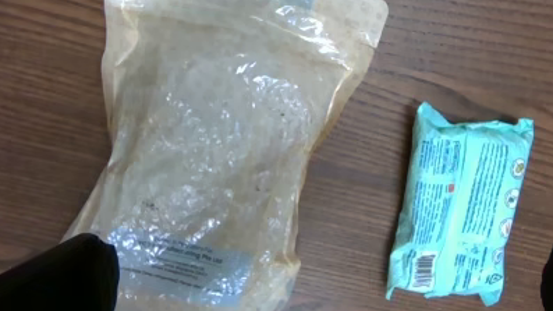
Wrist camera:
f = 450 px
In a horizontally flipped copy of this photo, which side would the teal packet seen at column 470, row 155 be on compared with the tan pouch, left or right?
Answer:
Left.
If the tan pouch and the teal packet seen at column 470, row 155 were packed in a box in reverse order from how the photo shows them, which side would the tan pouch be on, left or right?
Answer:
Right.
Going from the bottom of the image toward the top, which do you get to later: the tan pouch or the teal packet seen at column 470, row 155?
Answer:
The tan pouch.
